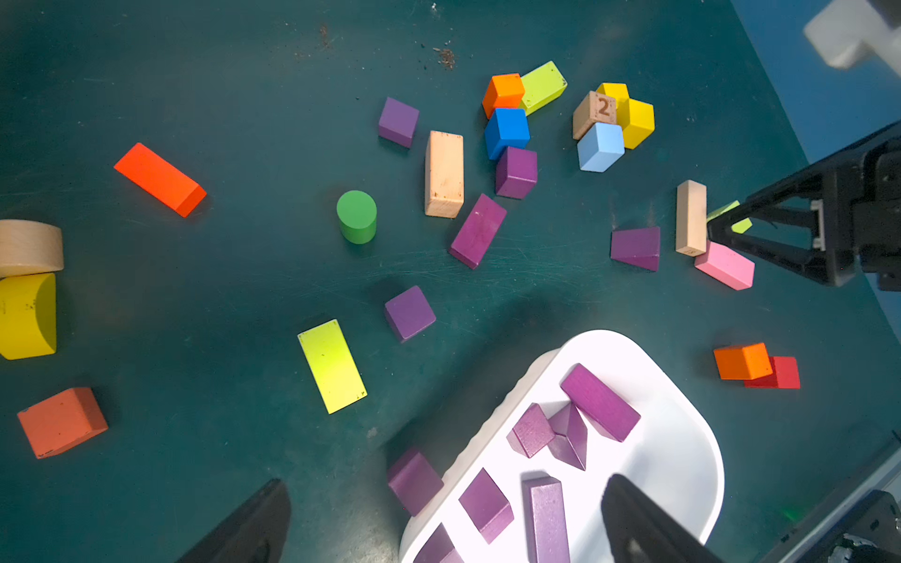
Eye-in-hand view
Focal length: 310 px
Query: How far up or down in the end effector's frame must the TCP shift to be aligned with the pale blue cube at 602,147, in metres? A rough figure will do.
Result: Shift 0.08 metres up.
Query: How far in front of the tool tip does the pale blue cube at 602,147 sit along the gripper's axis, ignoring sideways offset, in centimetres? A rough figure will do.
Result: Roughly 27 centimetres ahead of the tips.
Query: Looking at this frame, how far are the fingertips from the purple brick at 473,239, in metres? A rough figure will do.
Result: roughly 0.21 metres
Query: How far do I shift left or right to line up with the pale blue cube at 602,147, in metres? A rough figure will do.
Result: Approximately 0.15 metres to the right.
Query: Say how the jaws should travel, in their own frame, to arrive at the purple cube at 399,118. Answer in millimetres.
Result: The gripper should go 40 millimetres to the left, 99 millimetres up and 250 millimetres forward.
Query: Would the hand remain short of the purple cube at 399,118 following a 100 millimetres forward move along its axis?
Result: Yes.
